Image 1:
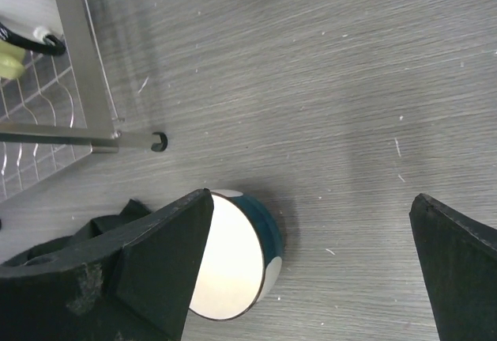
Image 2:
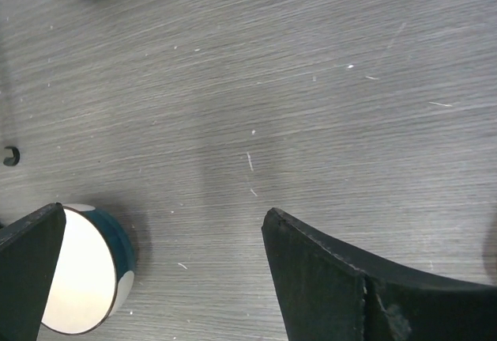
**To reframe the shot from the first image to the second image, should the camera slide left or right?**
right

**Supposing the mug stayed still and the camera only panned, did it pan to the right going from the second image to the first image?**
no

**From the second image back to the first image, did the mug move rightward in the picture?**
yes

